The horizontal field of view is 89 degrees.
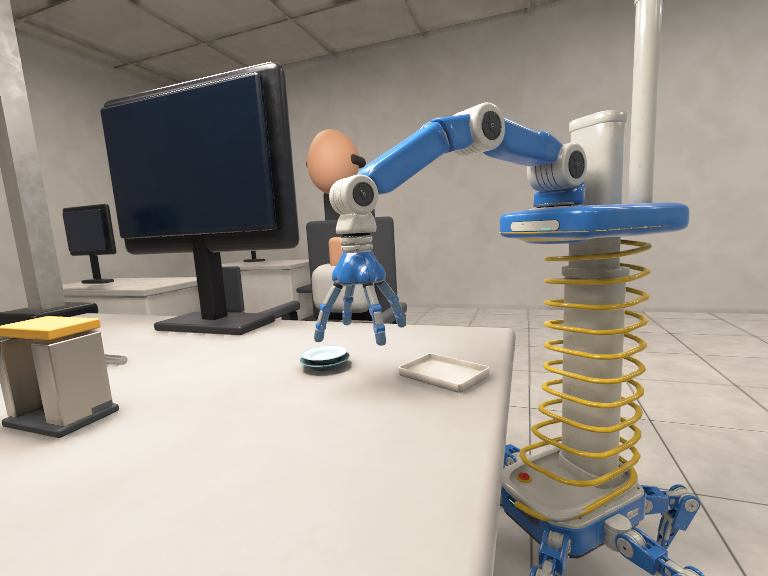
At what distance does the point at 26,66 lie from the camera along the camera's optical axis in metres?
4.200

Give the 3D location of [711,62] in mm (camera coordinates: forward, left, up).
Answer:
(3806, -3211, 2211)

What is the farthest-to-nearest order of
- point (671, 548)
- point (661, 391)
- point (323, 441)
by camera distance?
1. point (661, 391)
2. point (671, 548)
3. point (323, 441)

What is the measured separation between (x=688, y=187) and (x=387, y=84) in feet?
11.750

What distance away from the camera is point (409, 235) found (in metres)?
5.131

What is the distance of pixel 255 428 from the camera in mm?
607

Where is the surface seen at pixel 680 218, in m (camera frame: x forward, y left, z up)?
(0.958, -0.732, 0.172)

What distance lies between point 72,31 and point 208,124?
15.864 feet

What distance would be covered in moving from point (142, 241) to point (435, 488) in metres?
1.302

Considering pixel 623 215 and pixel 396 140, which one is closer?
pixel 623 215

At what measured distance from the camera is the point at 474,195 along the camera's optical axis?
476.8 cm

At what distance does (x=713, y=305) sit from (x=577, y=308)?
166.21 inches

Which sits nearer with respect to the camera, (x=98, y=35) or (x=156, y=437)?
(x=156, y=437)

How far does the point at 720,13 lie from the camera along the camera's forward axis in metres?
3.724

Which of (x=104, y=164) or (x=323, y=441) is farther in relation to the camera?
(x=104, y=164)

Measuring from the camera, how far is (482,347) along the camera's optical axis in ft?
3.074

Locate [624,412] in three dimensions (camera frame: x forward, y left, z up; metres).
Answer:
(2.160, -1.338, -0.693)

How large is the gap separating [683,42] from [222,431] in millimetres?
5295

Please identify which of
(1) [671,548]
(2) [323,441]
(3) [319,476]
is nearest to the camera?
(3) [319,476]

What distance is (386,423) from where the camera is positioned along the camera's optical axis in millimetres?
599

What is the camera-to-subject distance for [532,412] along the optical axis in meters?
2.217

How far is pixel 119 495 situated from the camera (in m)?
0.464

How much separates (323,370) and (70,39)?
18.588 feet
